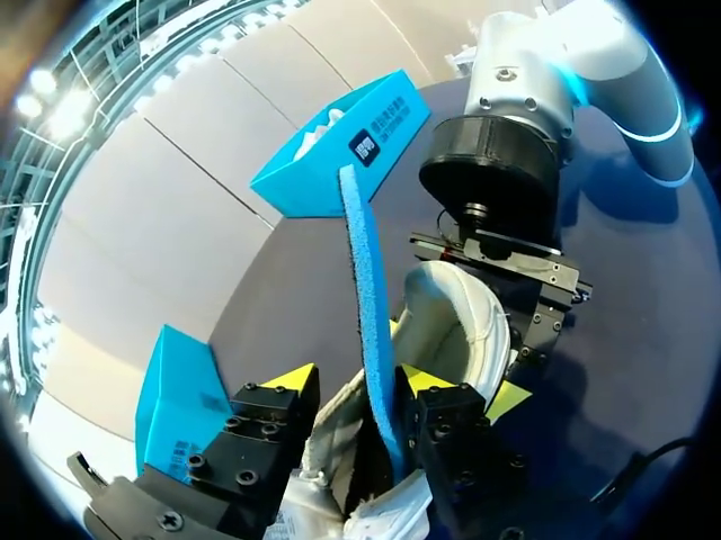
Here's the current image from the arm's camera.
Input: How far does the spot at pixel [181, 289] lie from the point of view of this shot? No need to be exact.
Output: The distance from the camera to the spot at pixel [181, 289] is 50 in.
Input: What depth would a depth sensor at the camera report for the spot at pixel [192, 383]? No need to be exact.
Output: The range from the camera to the spot at pixel [192, 383] is 12 in.
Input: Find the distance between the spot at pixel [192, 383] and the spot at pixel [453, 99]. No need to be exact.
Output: The actual distance between the spot at pixel [192, 383] and the spot at pixel [453, 99] is close to 34 in.
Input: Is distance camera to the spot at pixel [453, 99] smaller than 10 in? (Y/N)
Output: N.
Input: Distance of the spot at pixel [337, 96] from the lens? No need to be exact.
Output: The camera is separated from the spot at pixel [337, 96] by 69 in.
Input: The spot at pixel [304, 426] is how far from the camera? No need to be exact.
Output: The camera's distance to the spot at pixel [304, 426] comes out to 3 in.
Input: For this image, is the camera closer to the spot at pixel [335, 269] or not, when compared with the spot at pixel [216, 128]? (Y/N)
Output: Y.
